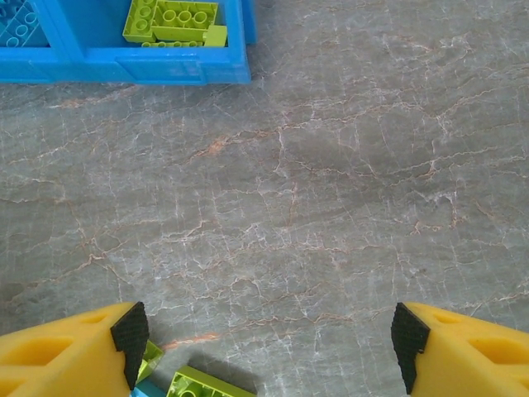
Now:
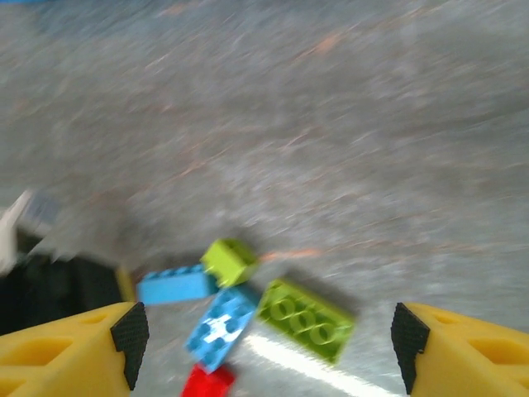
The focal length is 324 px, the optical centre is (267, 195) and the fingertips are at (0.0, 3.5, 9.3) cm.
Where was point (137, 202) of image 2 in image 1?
[26, 300]
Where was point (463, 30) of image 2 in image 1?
[321, 141]
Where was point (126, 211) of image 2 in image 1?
[12, 310]
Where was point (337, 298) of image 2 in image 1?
[238, 378]
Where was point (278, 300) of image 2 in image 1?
[185, 389]
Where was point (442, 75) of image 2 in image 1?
[310, 176]
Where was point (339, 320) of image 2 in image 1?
out of view
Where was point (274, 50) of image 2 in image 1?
[170, 148]
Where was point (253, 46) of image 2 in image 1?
[150, 144]
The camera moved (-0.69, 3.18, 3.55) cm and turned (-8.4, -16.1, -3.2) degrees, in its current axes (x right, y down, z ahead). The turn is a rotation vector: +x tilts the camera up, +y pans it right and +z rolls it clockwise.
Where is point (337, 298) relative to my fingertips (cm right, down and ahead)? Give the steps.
Same point in image 1: (238, 378)
Lens distortion: small
With the camera's turn undone = (238, 378) rotated by (8.4, 16.1, 3.2) degrees = (320, 322)
Shift in y = 322 − 298 = 24 px
Pixels from centre = 322 − 195 = 127 px
Depth = (focal length × move down − pixels from centre × move ahead) / shift = (324 × 3.18 − 127 × 3.55) / 24 = (1030.32 − 450.85) / 24 = 579.47 / 24 = 24.1 cm
Right of the camera = (x − centre x) × depth / focal length = (337 − 267) × 24.1 / 324 = 5.2 cm
Down from the camera = (y − centre y) × depth / focal length = (298 − 195) × 24.1 / 324 = 7.7 cm
Offset = (right, down, depth) − fingertips = (5.2, 7.7, 24.1) − (0.0, 3.5, 9.3) = (5.2, 4.2, 14.8) cm
Between the fingers? no
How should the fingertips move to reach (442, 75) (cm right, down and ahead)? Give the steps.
Same point in image 1: (310, 176)
Lens distortion: small
With the camera's turn undone = (310, 176) rotated by (8.4, 16.1, 3.2) degrees = (414, 129)
Shift in y = 129 − 75 = 54 px
Pixels from centre = 129 − 195 = -66 px
Depth = (focal length × move down − pixels from centre × move ahead) / shift = (324 × 3.18 − (-66) × 3.55) / 54 = (1030.32 − (-234.3)) / 54 = 1264.62 / 54 = 23.4 cm
Right of the camera = (x − centre x) × depth / focal length = (442 − 267) × 23.4 / 324 = 12.6 cm
Down from the camera = (y − centre y) × depth / focal length = (75 − 195) × 23.4 / 324 = -8.7 cm
Offset = (right, down, depth) − fingertips = (12.6, -8.7, 23.4) − (0.0, 3.5, 9.3) = (12.6, -12.2, 14.1) cm
Between the fingers? no
